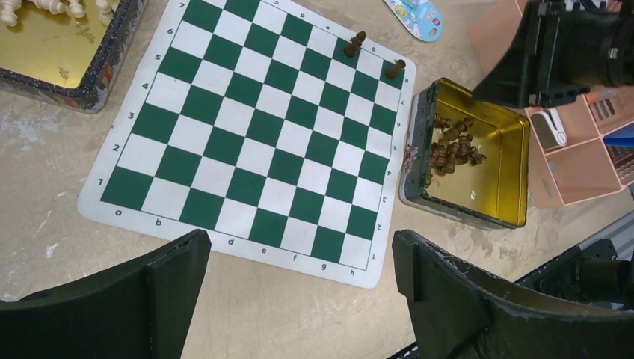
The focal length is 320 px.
Forward gap along the tool axis between gripper tips and the board seen at (252,151)? Answer in inches. 7.6 in.
How deep is the small dark brown wooden pawn seen at (392,71) relative to the fingertips, in the gripper's pointing direction? Answer in inches. 13.2 in.
Camera view: the board seen at (252,151) left or right of the gripper? Left.
does the gripper need to shift right to line up with the small dark brown wooden pawn seen at (392,71)
Write 1 for yes and 0 for no. 1
